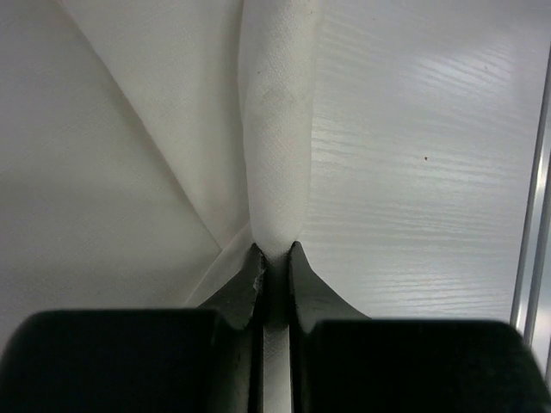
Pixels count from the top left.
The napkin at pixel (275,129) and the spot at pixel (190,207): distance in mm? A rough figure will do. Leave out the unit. 49
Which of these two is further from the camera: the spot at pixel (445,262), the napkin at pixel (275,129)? spot at pixel (445,262)
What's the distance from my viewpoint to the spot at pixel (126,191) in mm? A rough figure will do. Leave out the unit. 135
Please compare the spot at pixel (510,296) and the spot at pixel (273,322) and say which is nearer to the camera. spot at pixel (273,322)
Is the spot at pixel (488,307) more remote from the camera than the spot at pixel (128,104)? Yes.
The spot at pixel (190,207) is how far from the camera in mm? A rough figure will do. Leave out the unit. 144
